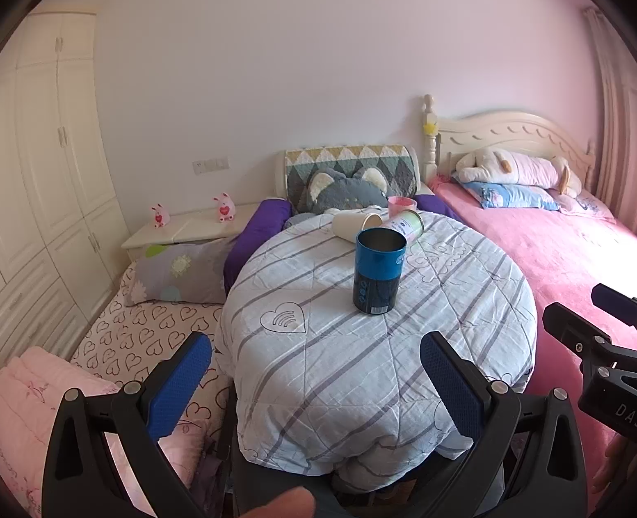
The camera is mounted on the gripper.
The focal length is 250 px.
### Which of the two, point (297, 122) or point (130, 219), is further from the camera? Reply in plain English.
Point (130, 219) is further.

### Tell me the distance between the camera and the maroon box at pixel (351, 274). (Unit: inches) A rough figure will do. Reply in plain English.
I'd need a view that shows the maroon box, and this one doesn't.

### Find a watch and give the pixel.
I can't see the watch here.

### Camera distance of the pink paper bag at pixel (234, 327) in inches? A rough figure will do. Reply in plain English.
The camera can't see the pink paper bag from here.

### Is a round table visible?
Yes

